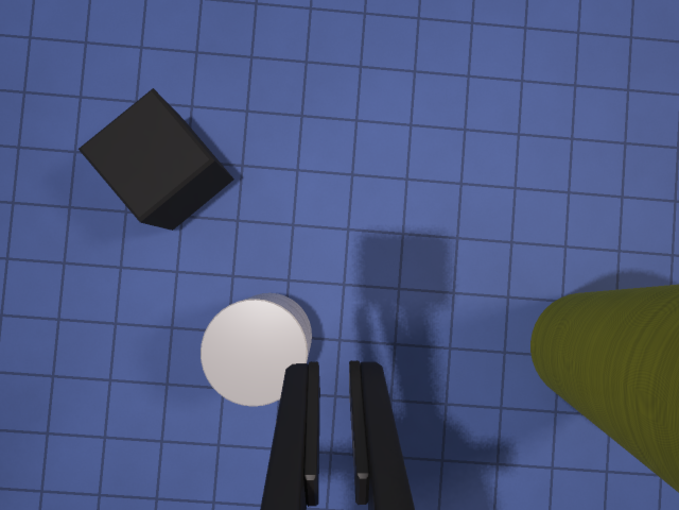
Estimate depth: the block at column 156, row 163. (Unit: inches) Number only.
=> 7.1
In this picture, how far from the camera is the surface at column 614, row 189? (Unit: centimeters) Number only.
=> 22.6
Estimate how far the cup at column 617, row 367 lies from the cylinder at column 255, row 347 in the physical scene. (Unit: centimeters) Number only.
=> 13.1
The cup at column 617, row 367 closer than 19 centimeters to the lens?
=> Yes.
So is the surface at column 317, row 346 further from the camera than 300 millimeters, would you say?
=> No.
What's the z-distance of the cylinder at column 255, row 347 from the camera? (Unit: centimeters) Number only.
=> 17.5
